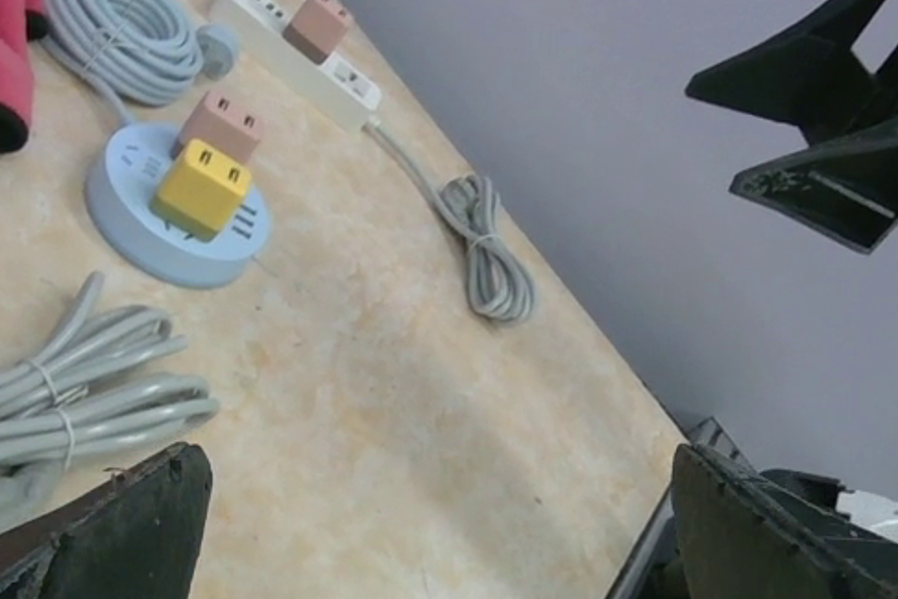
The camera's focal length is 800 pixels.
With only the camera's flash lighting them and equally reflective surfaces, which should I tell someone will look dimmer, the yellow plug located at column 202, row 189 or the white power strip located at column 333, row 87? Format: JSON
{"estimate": "the white power strip"}
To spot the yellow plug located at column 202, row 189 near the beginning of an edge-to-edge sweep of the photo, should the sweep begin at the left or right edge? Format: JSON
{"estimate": "left"}
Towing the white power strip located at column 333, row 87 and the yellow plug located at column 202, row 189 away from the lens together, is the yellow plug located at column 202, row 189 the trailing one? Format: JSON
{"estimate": "yes"}
